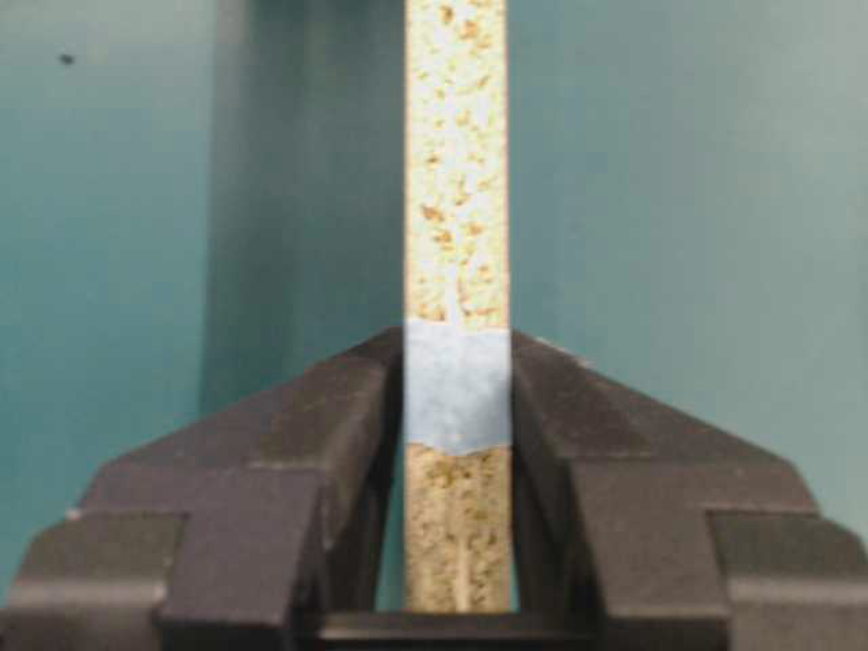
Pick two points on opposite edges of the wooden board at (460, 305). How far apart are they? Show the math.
Real size ≈ 1.8 cm
Edges: (404, 307), (507, 305)
Size in pixels = √((507 − 404)² + (307 − 305)²) = 103 px
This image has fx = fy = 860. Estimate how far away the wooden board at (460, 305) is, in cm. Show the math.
Distance from the camera = focal length × real size ÷ size in pixels = 860 × 1.8 ÷ 103 = 15.0 cm
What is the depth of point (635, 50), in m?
0.19
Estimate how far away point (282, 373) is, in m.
0.18
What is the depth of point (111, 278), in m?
0.18
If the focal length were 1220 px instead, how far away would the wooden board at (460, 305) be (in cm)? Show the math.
Distance from the camera = focal length × real size ÷ size in pixels = 1220 × 1.8 ÷ 103 = 21.3 cm
